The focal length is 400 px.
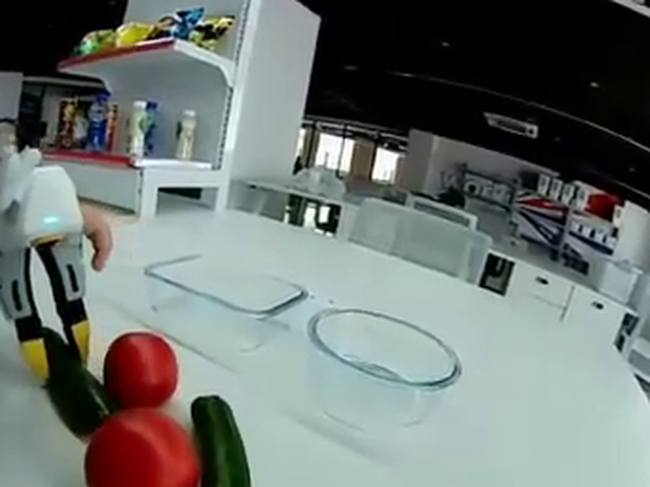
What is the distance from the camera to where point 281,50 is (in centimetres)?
323.9

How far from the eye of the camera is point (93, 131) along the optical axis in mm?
1162

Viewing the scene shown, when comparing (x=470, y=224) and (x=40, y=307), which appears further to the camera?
(x=470, y=224)

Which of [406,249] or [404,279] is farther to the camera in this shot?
[406,249]

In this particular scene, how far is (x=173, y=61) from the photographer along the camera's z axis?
1153 mm

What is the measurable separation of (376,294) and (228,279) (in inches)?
13.73

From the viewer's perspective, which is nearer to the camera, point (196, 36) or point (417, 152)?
point (196, 36)

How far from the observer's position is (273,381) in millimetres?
398

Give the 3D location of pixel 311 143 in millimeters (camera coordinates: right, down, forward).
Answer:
(-194, -1886, 7351)

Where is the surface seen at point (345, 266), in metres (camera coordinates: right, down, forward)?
(0.051, 0.054, 0.971)

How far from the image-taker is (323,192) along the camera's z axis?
9.371 ft

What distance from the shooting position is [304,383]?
410 millimetres

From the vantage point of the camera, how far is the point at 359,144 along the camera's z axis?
23.615 feet

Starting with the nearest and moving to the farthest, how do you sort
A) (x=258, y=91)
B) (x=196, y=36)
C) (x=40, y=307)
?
(x=40, y=307) < (x=196, y=36) < (x=258, y=91)

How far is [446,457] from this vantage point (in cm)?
33.2

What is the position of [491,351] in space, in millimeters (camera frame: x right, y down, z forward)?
(296, 171, 635)

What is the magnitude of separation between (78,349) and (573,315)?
8.059ft

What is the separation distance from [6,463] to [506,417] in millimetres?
526

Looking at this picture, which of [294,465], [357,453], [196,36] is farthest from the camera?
[196,36]

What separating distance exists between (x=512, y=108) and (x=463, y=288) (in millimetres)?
5736

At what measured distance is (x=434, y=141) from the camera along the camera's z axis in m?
7.029

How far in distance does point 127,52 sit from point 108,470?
1.293 m

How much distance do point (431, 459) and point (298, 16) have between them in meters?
3.840
